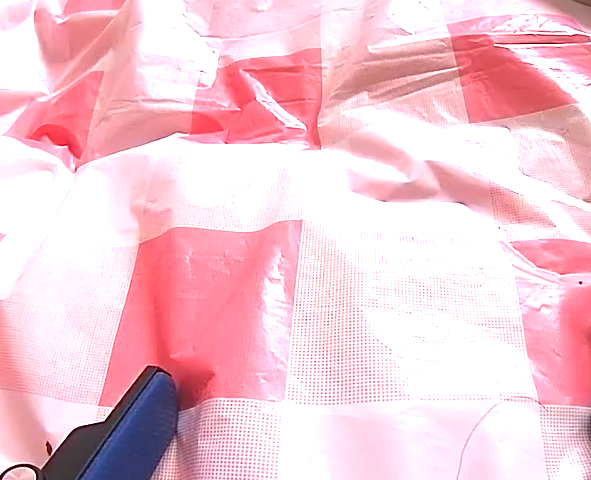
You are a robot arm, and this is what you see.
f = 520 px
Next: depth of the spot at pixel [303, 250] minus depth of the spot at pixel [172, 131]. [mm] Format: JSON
{"result_mm": -66}

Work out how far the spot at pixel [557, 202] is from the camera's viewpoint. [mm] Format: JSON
{"result_mm": 146}

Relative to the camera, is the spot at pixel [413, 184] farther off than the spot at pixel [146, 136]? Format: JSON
{"result": false}

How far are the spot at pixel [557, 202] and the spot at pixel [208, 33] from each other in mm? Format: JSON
{"result_mm": 173}

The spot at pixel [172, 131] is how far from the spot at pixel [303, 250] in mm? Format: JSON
{"result_mm": 97}

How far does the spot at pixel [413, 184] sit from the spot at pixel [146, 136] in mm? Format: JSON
{"result_mm": 112}

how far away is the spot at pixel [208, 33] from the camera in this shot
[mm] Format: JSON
{"result_mm": 231}

